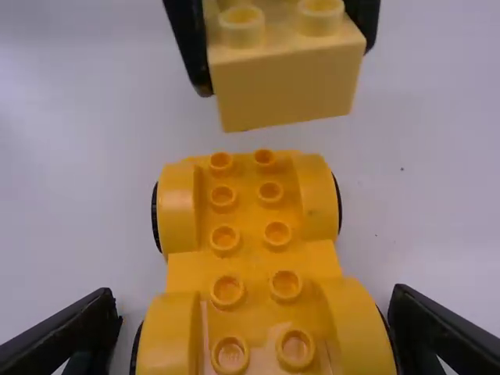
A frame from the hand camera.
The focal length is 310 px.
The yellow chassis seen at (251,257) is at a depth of 9 cm.
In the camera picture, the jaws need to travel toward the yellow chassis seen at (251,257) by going up.
